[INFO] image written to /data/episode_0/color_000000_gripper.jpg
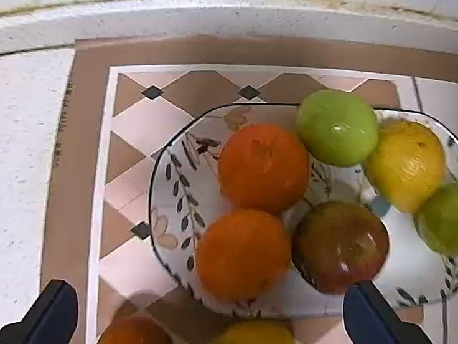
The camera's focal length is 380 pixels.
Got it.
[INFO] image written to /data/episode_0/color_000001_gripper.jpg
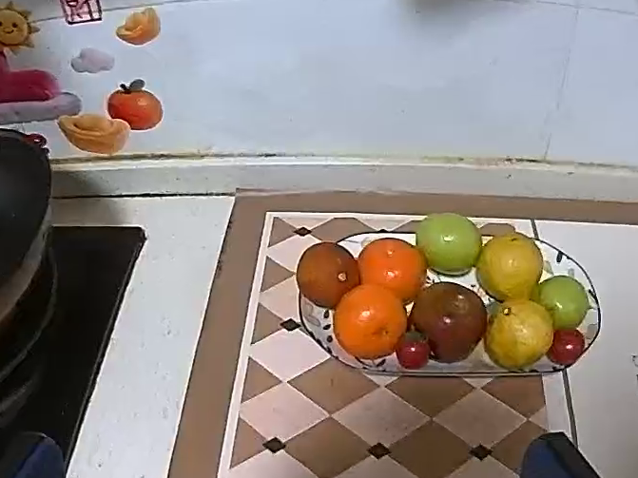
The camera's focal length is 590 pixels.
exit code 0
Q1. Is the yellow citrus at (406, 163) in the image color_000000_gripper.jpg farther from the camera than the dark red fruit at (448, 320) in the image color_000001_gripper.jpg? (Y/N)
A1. N.

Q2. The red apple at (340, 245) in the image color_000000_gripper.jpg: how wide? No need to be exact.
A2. Around 6 centimeters.

